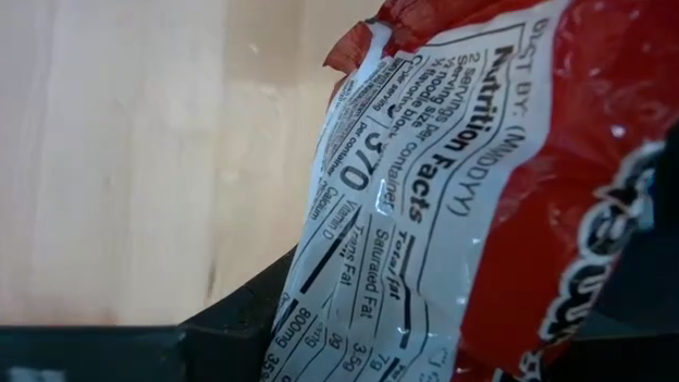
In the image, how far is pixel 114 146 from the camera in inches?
8.27

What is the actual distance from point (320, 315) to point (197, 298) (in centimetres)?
17.4

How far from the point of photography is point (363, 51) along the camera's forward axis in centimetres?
8.2

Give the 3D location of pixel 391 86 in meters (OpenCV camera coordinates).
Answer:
(0.010, -0.021, 0.070)

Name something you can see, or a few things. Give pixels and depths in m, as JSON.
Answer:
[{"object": "red Maruchan noodle packet", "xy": [473, 179], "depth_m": 0.052}]

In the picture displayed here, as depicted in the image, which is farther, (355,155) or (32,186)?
(32,186)

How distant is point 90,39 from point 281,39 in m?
0.111

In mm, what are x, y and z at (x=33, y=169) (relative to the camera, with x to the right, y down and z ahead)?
(-174, -12, 201)

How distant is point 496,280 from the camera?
4.9 centimetres

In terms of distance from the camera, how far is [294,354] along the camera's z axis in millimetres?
66

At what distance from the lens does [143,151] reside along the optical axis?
213 mm

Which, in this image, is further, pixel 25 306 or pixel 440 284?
pixel 25 306

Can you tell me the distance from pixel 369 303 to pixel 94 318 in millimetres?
210

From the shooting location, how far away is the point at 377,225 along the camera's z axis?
0.201 ft

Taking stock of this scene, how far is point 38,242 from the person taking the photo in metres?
0.199

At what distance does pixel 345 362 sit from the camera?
63mm
